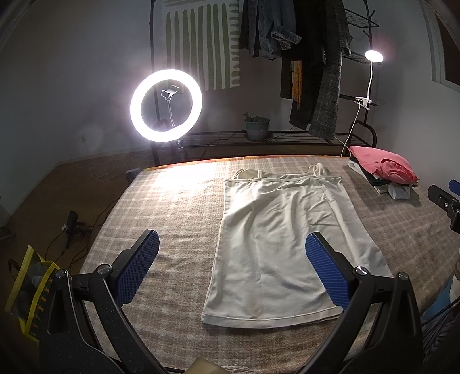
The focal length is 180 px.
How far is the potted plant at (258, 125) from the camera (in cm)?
103.3
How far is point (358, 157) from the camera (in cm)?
50.1
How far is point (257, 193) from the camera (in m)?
0.459
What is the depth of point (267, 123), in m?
0.958
